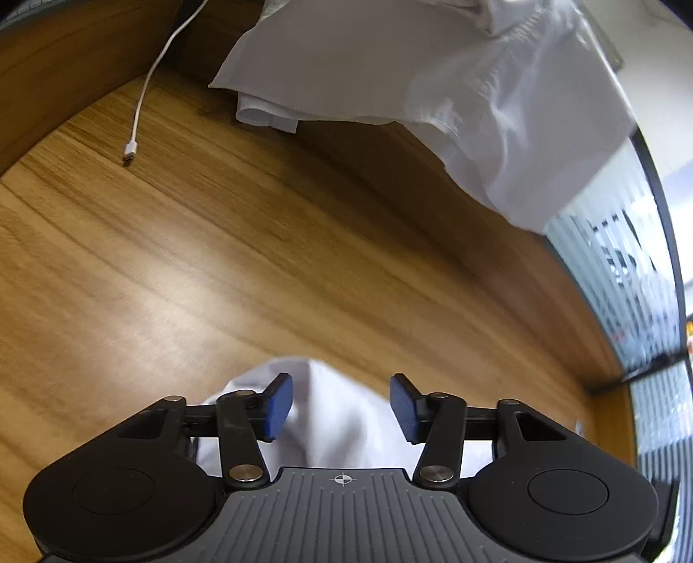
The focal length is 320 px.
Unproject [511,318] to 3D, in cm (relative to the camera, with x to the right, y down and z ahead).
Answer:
(28.7, 3.7, 50.6)

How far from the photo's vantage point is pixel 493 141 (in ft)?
0.820

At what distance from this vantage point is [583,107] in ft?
0.697

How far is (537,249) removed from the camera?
16.23 inches

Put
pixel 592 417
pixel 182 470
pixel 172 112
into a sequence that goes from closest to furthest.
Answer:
pixel 182 470 → pixel 172 112 → pixel 592 417

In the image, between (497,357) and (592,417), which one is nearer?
(497,357)

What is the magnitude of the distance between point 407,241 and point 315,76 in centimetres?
22.8

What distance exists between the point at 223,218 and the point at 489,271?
1.274 ft

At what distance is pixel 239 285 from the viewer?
24.1 cm

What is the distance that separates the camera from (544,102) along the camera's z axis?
22.1cm

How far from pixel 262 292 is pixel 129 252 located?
0.360ft

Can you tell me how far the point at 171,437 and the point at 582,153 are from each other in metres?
0.405

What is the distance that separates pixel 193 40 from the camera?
9.91 inches

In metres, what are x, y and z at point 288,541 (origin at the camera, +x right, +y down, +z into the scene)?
(-0.009, 0.040, 0.042)

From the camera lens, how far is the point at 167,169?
0.780 ft

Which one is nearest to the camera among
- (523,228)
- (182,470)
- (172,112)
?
(182,470)

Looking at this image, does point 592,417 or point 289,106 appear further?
point 592,417

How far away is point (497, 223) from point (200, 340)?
1.257ft

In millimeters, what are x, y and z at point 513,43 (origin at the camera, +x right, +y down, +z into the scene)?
(133, -200, 170)

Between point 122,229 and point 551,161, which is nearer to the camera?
point 122,229

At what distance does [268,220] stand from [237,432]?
237 mm

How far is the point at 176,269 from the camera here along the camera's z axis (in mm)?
214

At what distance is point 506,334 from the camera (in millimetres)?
469
